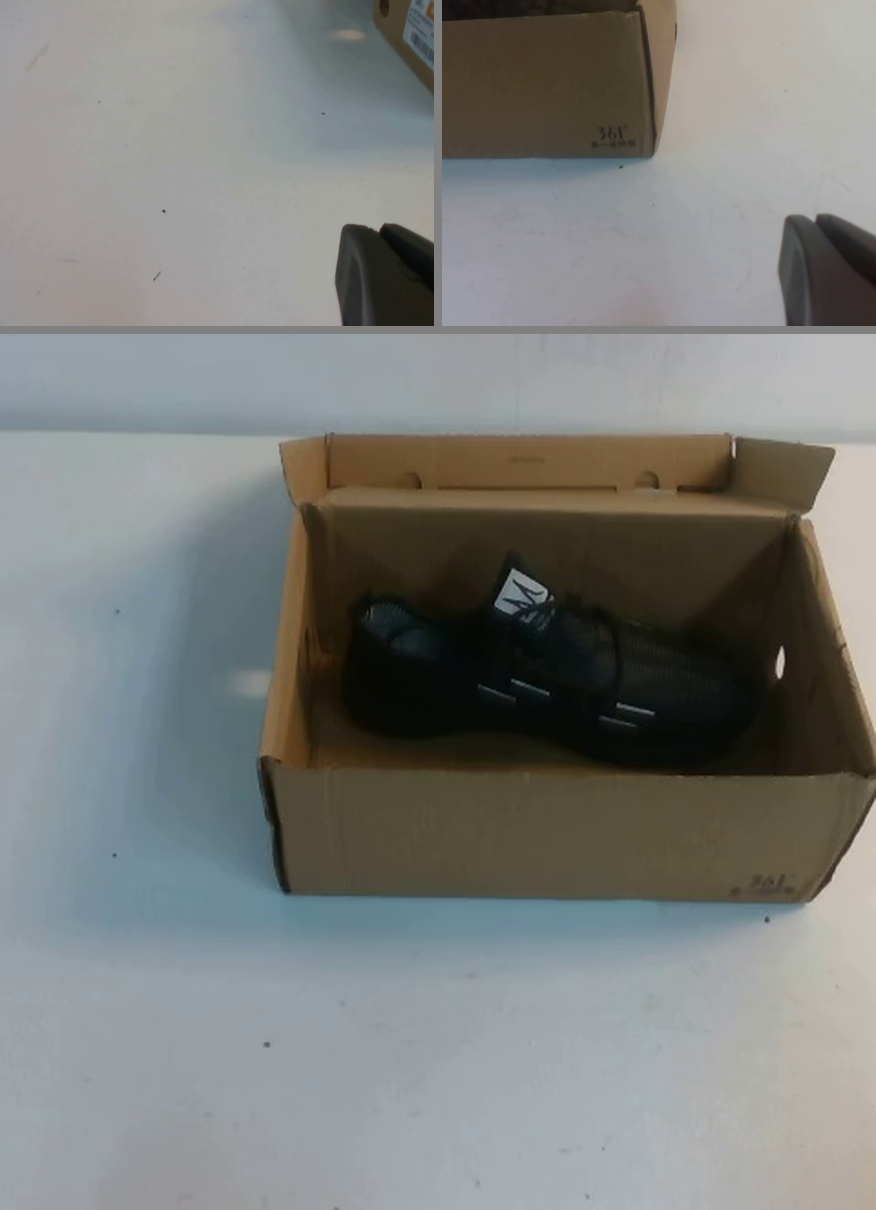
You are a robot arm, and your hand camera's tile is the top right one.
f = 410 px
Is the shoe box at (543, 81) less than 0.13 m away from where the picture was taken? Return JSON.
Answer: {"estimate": false}
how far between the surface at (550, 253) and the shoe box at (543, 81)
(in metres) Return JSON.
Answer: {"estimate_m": 0.116}
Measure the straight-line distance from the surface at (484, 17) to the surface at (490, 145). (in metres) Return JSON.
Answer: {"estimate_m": 0.149}
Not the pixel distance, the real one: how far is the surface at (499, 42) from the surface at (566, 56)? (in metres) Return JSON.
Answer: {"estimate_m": 0.043}
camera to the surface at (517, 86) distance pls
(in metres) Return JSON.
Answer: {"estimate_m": 0.286}
